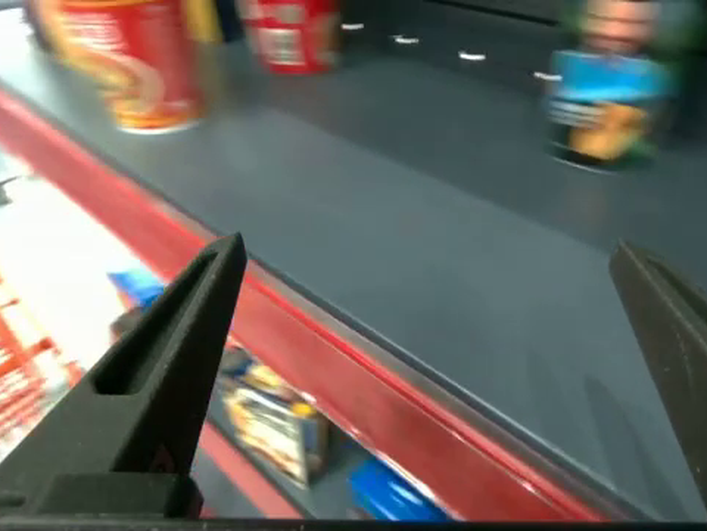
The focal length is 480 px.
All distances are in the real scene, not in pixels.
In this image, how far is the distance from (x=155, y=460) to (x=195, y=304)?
3.0 centimetres

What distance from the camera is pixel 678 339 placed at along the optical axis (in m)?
0.089

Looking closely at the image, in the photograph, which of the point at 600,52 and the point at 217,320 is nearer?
the point at 217,320

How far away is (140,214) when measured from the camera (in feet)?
1.137

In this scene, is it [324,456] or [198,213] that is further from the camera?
[324,456]

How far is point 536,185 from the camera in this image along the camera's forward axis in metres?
0.317

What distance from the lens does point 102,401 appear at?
7.8 centimetres

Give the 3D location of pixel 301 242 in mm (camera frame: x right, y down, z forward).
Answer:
(-30, -14, 290)

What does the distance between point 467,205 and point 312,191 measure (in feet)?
0.336

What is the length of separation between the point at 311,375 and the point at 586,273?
16.6 centimetres

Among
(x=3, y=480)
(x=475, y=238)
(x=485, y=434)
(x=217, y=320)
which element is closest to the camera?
(x=3, y=480)

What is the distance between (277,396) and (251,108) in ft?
0.877

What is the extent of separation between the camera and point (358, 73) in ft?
1.512

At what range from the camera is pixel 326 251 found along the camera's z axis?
0.283m

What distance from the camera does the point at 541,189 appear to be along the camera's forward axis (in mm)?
313

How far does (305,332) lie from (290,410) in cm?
23.2

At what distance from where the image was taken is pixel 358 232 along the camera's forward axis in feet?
0.963

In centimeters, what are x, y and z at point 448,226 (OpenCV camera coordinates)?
(5.9, -2.4, 29.4)

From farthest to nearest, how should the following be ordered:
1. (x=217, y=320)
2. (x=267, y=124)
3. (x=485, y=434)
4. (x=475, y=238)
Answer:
(x=267, y=124) > (x=475, y=238) > (x=485, y=434) > (x=217, y=320)

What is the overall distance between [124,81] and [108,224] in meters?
0.106

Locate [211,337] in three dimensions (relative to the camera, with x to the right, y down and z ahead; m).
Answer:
(-0.029, 0.015, 0.104)

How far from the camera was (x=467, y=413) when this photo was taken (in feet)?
0.697

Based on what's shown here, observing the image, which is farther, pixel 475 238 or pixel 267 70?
pixel 267 70
